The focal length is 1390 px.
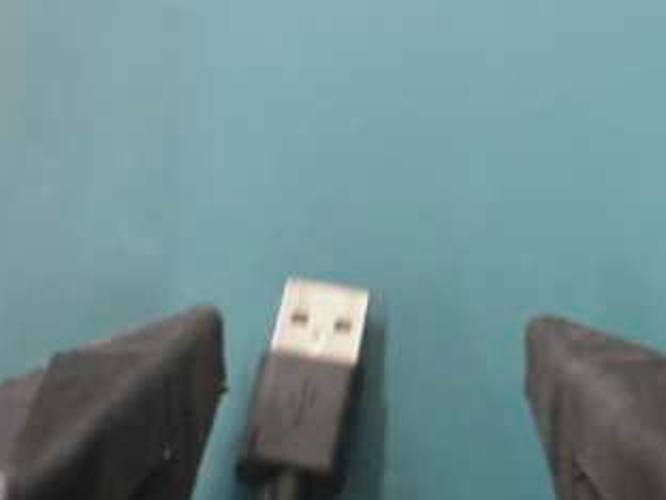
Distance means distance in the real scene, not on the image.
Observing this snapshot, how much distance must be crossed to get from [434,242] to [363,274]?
0.01 metres

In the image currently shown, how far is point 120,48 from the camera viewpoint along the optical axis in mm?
215

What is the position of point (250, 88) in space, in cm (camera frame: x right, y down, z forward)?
(-1.3, -2.5, 21.4)

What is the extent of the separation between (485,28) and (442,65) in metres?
0.01

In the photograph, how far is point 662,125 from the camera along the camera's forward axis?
0.721 feet

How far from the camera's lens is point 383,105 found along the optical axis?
215 millimetres

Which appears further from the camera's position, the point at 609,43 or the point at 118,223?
the point at 609,43

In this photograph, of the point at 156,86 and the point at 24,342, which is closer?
the point at 24,342

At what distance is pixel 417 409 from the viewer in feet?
0.61

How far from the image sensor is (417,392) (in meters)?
0.19

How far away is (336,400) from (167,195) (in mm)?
46

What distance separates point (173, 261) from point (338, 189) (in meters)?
0.03

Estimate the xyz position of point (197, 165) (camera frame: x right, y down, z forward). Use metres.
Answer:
(-0.020, -0.012, 0.204)

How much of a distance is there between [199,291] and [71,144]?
0.03 meters

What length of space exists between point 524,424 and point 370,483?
0.077ft

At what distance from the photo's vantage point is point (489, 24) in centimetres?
22.7

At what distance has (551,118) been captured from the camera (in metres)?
0.22

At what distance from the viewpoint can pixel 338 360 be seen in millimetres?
177

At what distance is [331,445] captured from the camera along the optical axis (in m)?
0.17

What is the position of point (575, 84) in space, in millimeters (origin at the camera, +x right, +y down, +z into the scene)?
(39, -27, 222)
